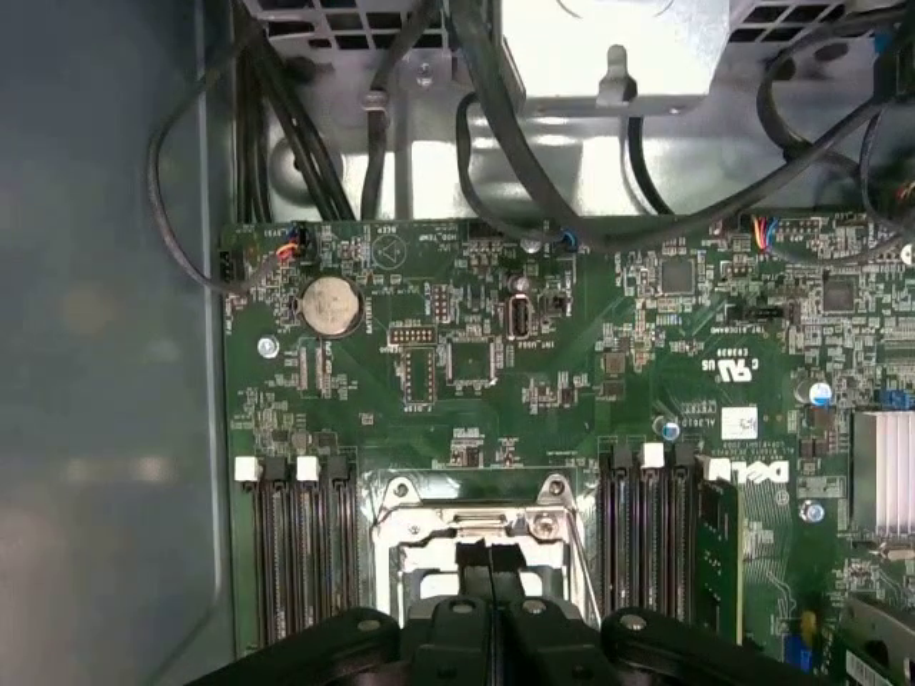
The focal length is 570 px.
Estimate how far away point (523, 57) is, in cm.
11.9
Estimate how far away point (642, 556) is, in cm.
20.5
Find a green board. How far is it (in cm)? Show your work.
Pixel: (491, 358)
Opposite edges: (227, 437), (849, 440)
Span in pixels = √((849 - 227)² + (440 - 437)²) = 622 px
Actual span ≈ 22.8 cm
Depth = focal length × actual span / span in pixels = 570 × 22.8 / 622 = 20.9 cm
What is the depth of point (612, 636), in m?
0.10
